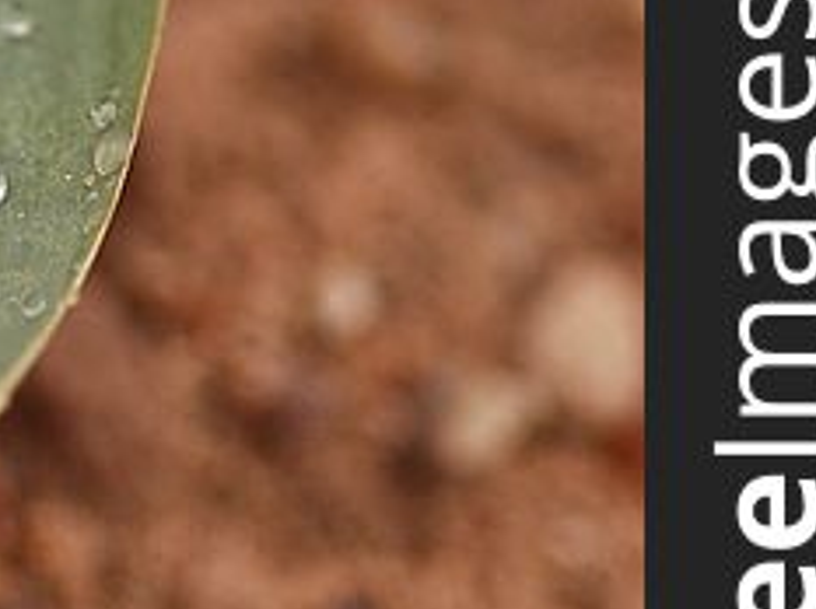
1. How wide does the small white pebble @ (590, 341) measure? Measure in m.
About 0.009 metres, judging by the image.
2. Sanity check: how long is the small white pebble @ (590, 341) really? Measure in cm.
Best guess, 1.3 centimetres.
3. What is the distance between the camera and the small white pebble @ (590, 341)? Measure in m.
Roughly 0.273 metres from the viewpoint.
